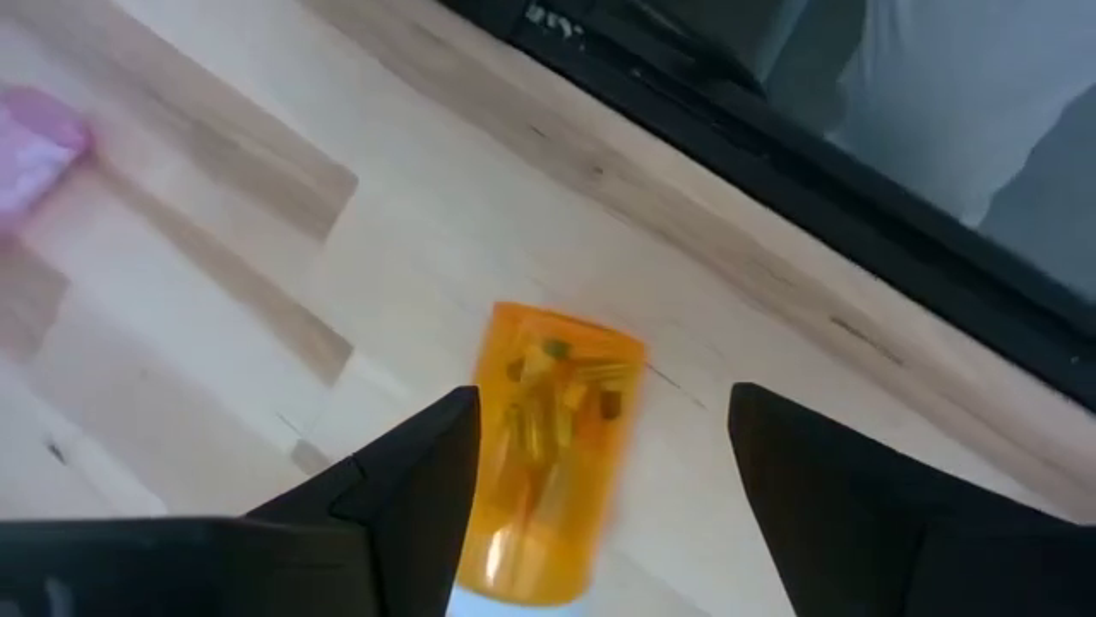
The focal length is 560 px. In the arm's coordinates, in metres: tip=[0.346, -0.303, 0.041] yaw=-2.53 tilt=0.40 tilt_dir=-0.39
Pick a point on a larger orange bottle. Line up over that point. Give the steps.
Larger orange bottle: at (545, 449)
Going straight down, the gripper lands at: (623, 385)
Error right in the image ≈ -0.020 m
Error up in the image ≈ -0.016 m
Image right, in the arm's axes = (cos(yaw), sin(yaw)) = (cos(-2.53), sin(-2.53)) = (-0.819, -0.574)
Image up, in the arm's axes = (-sin(yaw), cos(yaw)) = (0.574, -0.819)
Move = error right × image right + error up × image up = -0.020 × (-0.819, -0.574) + (-0.016) × (0.574, -0.819) = (0.007, 0.025) m
Target = tip + move = (0.346, -0.303) + (0.007, 0.025) = (0.353, -0.278) m
Distance to move = √(0.007² + 0.025²) = 0.026 m
Lined up before moving (within 0.02 m)? 0.026 ≥ 0.02, so no
